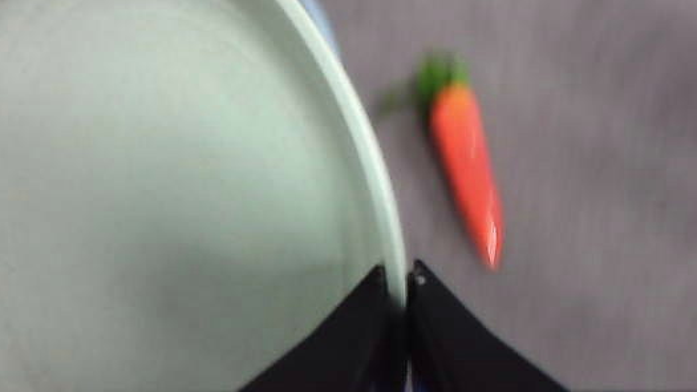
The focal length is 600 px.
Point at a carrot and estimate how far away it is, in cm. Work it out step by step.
Pixel: (445, 92)
Opposite edges: (444, 170), (487, 154)
Size in pixels = sqrt((487 - 444)^2 + (170 - 154)^2) = 46 px
Actual size: about 3.5 cm
Depth = focal length * actual size / size in pixels = 600 * 3.5 / 46 = 45.7 cm
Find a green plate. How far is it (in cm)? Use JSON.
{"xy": [182, 197], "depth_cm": 16.3}
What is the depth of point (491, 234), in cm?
43.6
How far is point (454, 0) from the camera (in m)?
0.601
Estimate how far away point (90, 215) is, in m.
0.174
